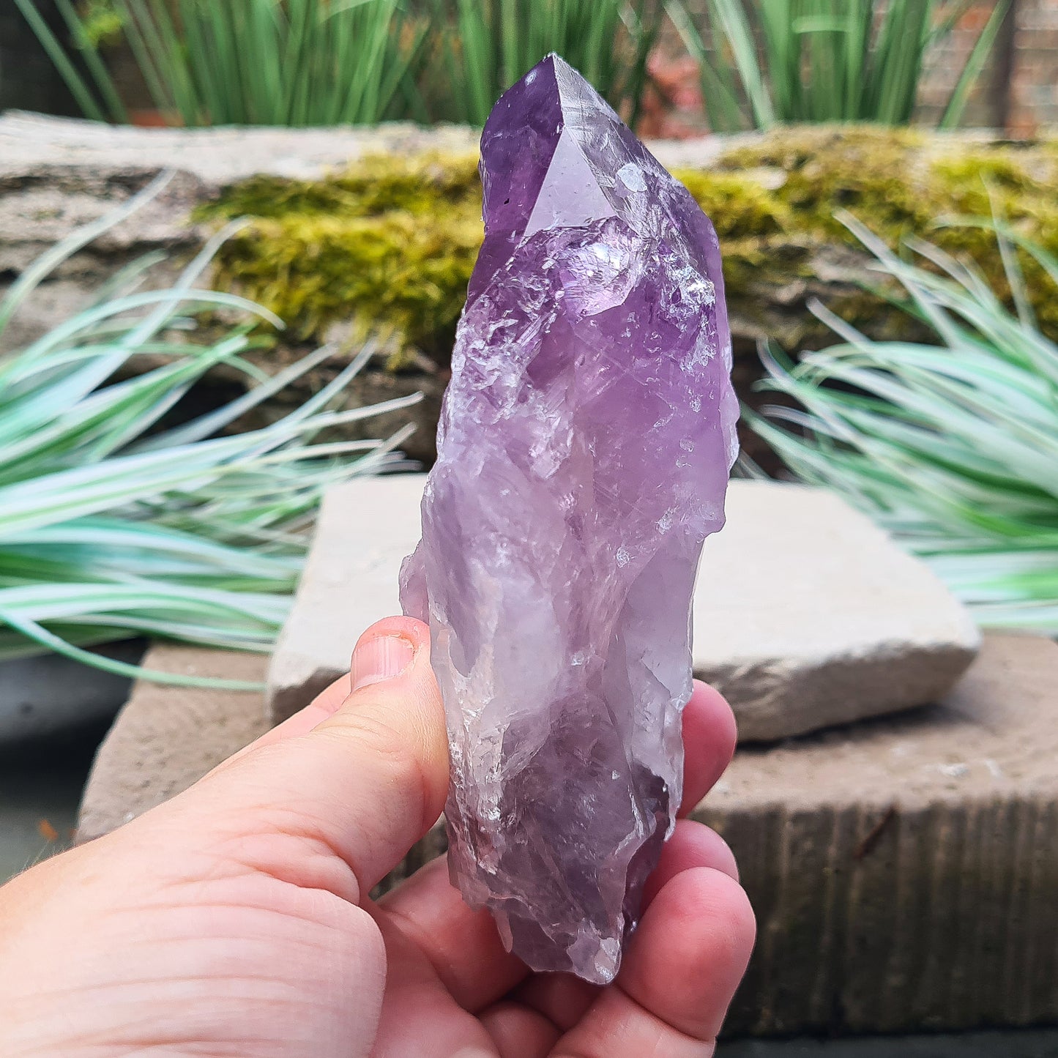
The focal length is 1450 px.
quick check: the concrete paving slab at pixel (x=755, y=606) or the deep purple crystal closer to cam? The deep purple crystal.
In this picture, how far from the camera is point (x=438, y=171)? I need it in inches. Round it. Approx. 22 inches.
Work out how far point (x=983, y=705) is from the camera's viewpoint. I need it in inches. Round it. Approx. 16 inches.
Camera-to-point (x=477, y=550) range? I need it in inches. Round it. Approx. 10 inches.
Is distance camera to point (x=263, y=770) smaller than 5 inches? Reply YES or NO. NO.
